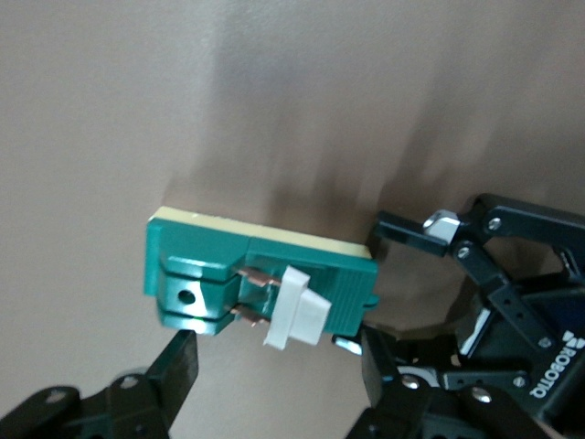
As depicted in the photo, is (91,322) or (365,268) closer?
(365,268)

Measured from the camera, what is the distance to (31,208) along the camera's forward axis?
0.19 m

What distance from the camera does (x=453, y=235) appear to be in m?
0.17

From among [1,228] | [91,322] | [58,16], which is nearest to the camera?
[58,16]

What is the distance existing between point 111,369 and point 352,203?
19.6 cm

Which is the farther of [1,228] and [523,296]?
[1,228]

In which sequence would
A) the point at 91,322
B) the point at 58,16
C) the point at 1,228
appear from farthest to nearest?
the point at 91,322
the point at 1,228
the point at 58,16

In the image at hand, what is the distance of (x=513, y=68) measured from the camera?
0.545 feet

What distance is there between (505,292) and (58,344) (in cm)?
26.5

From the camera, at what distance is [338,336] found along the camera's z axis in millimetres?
201

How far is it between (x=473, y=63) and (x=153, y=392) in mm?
190

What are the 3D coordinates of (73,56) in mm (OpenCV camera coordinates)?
(-104, -77, 165)

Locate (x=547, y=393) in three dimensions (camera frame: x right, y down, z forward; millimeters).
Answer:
(124, 85, 173)

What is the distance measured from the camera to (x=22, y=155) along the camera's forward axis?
18.2 centimetres

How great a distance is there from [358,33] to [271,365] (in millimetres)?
202

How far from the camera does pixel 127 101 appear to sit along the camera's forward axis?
0.17m

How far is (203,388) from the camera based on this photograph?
0.24m

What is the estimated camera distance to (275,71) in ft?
0.55

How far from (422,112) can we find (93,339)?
240 mm

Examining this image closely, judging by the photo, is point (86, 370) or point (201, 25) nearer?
point (201, 25)

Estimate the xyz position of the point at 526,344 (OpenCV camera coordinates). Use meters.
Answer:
(0.112, 0.060, 0.170)

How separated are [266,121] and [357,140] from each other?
0.154 ft

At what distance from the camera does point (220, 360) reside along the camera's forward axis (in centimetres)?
23.5
